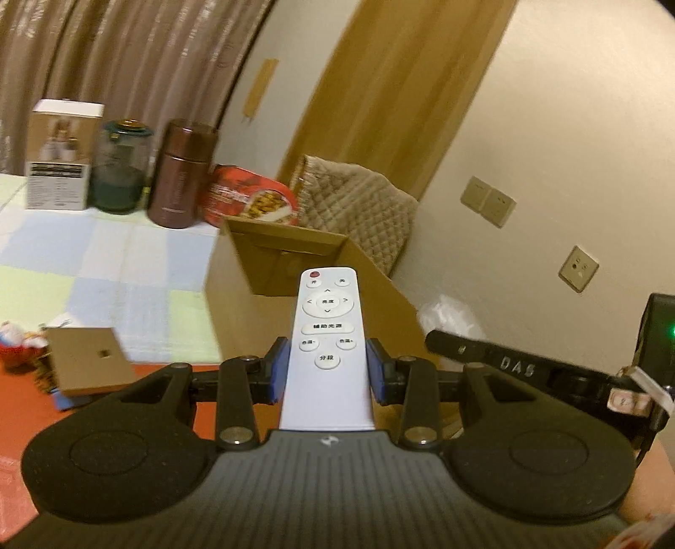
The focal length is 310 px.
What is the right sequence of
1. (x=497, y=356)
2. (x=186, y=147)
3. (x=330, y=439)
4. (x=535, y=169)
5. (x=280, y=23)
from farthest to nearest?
(x=280, y=23)
(x=535, y=169)
(x=186, y=147)
(x=497, y=356)
(x=330, y=439)

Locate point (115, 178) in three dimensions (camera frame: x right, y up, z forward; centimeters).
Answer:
(-38.6, 16.2, 45.8)

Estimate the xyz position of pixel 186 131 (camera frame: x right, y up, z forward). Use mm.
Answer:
(-248, 238, 472)

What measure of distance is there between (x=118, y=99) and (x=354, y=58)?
1.069m

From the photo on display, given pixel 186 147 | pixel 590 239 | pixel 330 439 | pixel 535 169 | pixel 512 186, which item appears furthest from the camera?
pixel 512 186

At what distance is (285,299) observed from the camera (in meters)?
0.518

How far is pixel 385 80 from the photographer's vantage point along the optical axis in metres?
0.693

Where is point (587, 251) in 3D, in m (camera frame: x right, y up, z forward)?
(0.633, 0.042, 0.578)

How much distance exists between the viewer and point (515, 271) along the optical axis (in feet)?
2.431

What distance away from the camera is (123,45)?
87.2cm

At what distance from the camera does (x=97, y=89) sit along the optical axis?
0.913 m

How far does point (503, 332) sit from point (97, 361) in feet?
2.863

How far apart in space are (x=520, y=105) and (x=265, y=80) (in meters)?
0.810

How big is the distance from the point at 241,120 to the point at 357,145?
520 mm

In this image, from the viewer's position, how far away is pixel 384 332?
0.433m

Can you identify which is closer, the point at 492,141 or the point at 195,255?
the point at 195,255

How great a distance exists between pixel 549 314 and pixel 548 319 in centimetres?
1.1

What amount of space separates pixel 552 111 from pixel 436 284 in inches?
25.47

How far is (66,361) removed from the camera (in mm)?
209

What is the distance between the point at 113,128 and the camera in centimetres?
41.9

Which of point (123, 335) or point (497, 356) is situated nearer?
point (497, 356)

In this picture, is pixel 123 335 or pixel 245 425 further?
pixel 123 335

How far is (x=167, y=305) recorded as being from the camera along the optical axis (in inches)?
15.32
